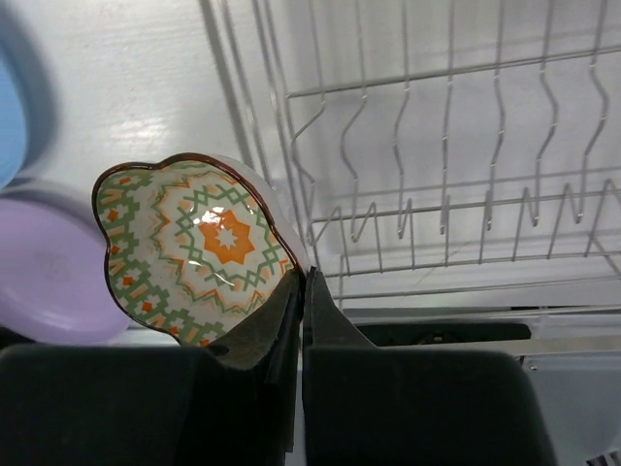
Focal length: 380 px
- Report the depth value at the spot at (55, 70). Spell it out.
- thirty-one centimetres
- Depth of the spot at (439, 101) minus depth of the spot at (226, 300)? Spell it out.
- eleven centimetres
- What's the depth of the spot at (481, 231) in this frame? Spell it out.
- thirty-six centimetres
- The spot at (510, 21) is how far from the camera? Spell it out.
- twenty-six centimetres
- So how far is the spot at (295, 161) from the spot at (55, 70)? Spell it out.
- twenty-one centimetres
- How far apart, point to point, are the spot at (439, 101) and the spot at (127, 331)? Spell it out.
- forty-four centimetres
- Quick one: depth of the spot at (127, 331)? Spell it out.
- forty-seven centimetres
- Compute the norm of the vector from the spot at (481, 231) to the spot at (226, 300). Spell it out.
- twenty-six centimetres
